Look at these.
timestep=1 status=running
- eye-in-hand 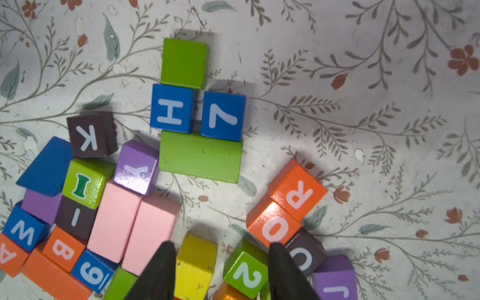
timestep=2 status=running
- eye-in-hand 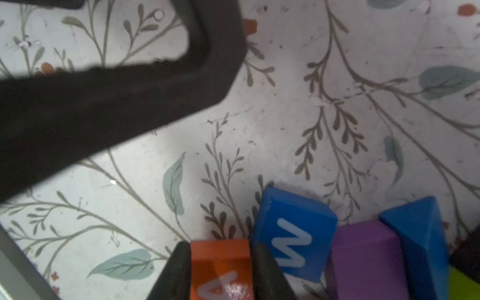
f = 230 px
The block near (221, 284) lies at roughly 10.6cm from the camera.
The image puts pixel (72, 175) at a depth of 11.2cm.
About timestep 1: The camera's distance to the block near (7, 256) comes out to 19.1cm.
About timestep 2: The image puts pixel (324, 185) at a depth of 11.8cm.
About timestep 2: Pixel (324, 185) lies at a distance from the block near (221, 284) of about 6.4cm.
